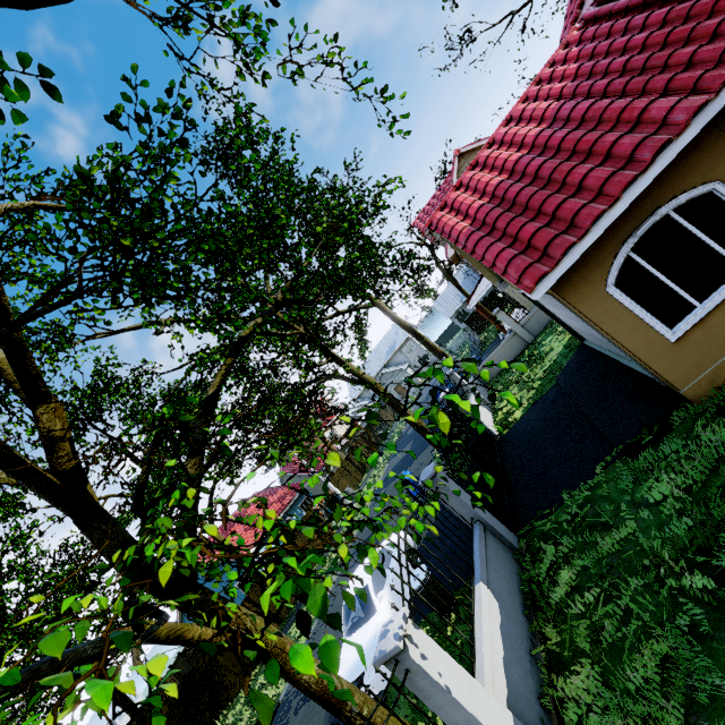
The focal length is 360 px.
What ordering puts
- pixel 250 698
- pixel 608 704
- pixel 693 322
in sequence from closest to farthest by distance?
pixel 250 698 < pixel 608 704 < pixel 693 322

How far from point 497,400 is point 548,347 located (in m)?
3.04

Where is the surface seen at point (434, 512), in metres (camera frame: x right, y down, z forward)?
(0.72, 1.51, 3.65)

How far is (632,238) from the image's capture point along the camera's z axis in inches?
225

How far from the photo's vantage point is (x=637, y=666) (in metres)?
3.91

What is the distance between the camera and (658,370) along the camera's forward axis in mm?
5992

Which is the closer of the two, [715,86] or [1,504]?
[715,86]

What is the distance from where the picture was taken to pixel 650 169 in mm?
5094

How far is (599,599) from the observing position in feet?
16.8

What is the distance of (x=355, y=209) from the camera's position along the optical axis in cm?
876

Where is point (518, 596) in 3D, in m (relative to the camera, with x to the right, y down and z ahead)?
(2.61, 3.92, 6.07)

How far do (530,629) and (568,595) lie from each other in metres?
0.78

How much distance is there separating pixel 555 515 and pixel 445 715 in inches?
177

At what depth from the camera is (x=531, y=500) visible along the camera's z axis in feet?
27.1

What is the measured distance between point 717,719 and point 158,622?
16.9ft

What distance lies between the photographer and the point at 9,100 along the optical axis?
7.15 feet

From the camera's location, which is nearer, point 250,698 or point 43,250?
point 250,698

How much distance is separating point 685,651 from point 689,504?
1.81 m

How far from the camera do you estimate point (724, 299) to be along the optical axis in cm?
556

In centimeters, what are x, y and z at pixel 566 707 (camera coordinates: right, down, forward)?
(256, 432, 454)

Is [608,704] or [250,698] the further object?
[608,704]

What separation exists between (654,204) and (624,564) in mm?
5364

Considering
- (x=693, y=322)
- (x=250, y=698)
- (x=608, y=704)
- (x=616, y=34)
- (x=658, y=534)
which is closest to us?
(x=250, y=698)
